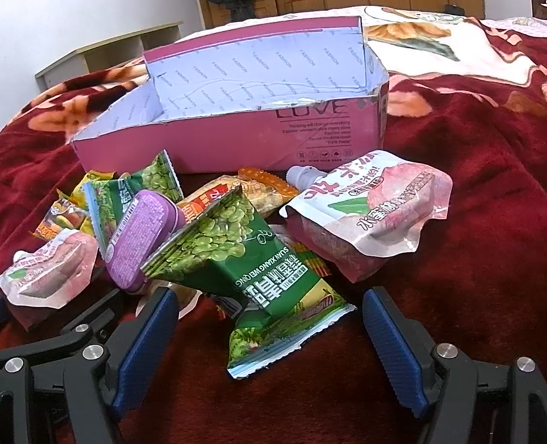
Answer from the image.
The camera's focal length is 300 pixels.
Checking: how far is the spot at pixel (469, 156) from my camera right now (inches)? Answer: About 6.6 inches from the camera.
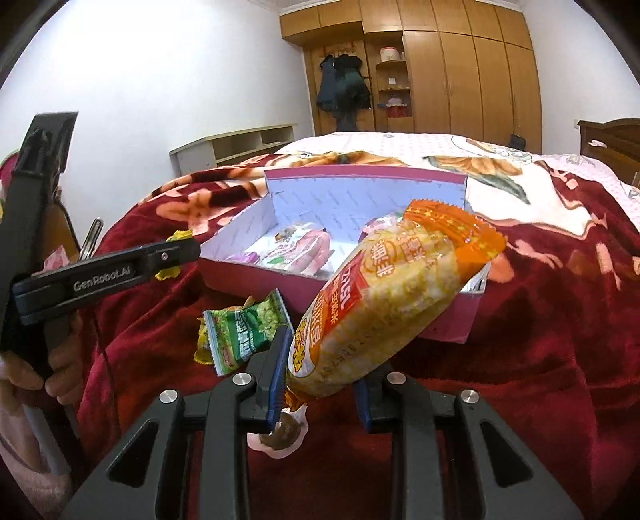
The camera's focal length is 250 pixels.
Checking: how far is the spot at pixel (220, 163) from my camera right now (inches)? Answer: About 53.5 inches from the camera.
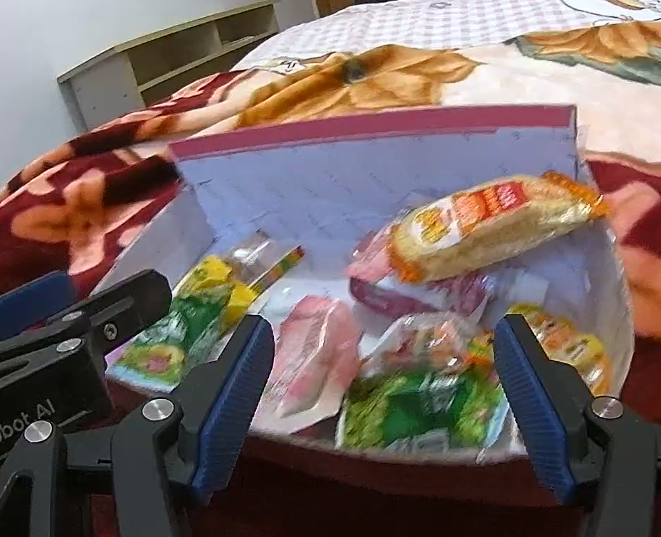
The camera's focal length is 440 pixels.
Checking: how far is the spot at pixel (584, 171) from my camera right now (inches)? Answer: About 7.4 inches from the camera.
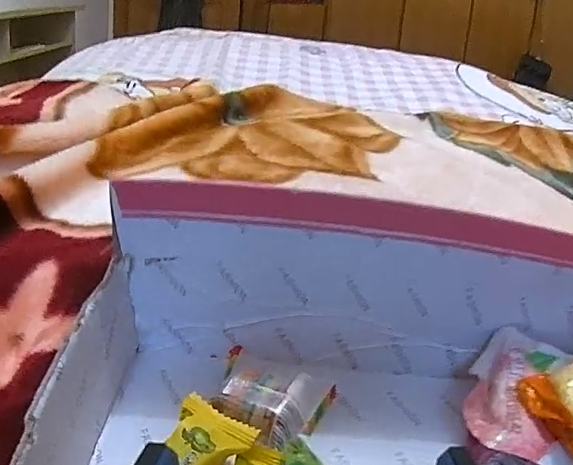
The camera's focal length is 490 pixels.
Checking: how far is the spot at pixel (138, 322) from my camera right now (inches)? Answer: About 8.4 inches from the camera.
